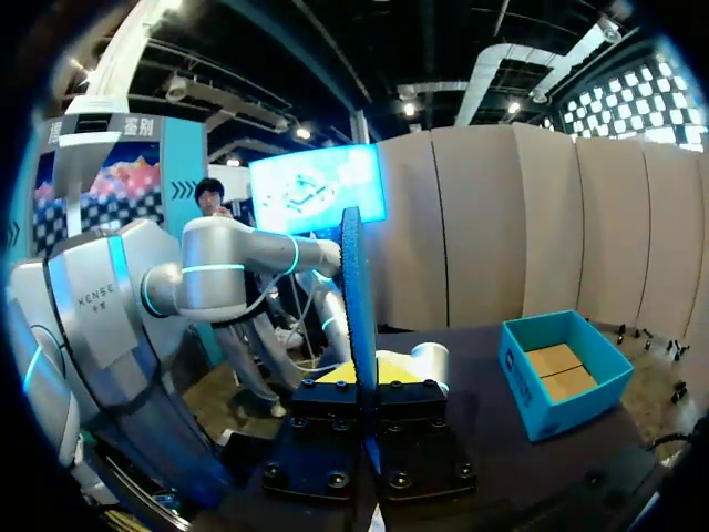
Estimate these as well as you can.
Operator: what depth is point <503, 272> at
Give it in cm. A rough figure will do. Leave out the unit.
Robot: 165
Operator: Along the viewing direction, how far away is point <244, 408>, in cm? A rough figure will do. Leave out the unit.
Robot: 145
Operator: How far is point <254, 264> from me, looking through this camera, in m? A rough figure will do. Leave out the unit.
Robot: 0.41
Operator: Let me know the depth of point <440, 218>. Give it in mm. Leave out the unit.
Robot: 1757
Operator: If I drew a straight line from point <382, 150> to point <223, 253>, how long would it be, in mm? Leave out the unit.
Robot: 1807
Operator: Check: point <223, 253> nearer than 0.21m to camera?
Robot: No.
